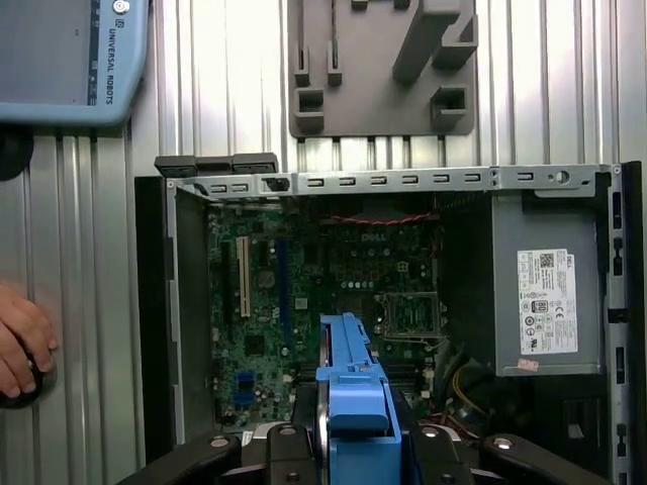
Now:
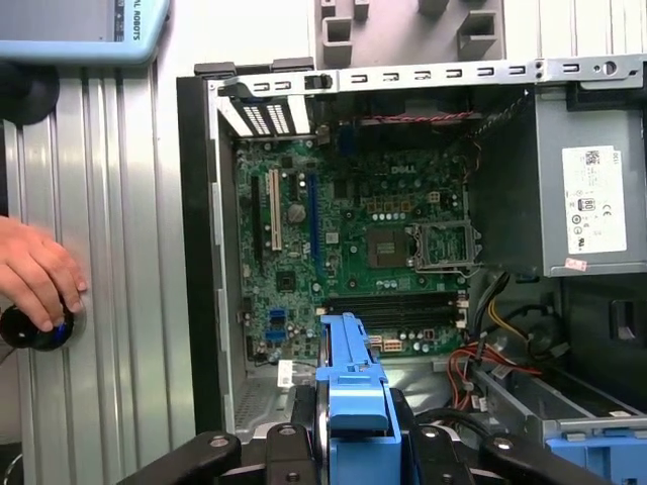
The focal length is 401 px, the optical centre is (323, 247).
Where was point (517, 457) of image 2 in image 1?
on the gripper
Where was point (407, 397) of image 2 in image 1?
hidden
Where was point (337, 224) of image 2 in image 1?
[306, 290]
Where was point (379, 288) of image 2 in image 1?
hidden
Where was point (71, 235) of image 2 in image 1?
[43, 293]
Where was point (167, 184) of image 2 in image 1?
hidden
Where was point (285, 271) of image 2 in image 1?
[254, 335]
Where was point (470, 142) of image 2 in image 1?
[439, 214]
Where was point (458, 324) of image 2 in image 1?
[423, 394]
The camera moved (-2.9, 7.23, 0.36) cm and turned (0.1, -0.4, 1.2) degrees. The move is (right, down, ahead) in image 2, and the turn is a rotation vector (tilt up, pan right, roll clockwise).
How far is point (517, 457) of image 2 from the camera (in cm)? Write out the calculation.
Match in image 1: it moves with the camera, so can't triangulate
Depth by eye ≈ 9.8 cm
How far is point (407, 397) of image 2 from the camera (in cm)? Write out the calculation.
Match in image 1: hidden, so can't triangulate
Depth by eye ≈ 44.6 cm
